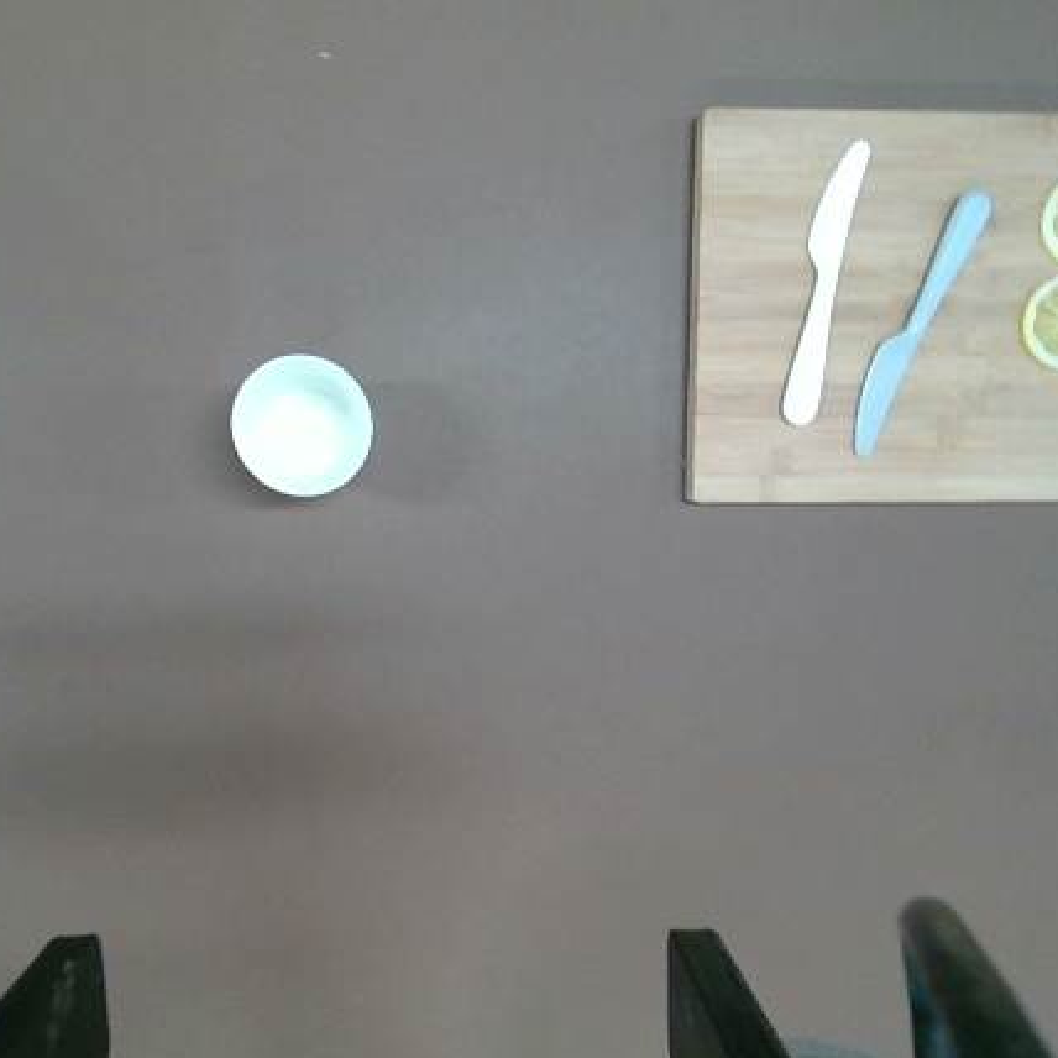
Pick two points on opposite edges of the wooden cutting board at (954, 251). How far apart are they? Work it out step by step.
True size ≈ 23.8 cm
Edge pixels: (951, 499), (956, 113)
Size in pixels = √((956 - 951)² + (499 - 113)²) = 386 px
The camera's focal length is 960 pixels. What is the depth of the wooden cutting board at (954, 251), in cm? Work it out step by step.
Distance from the camera = focal length · true size / size in pixels = 960 · 23.8 / 386 = 59.2 cm
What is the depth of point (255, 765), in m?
0.631
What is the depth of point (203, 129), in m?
0.574
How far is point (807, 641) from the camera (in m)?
0.640
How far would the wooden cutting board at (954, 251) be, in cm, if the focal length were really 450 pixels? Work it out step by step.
Distance from the camera = focal length · true size / size in pixels = 450 · 23.8 / 386 = 27.7 cm
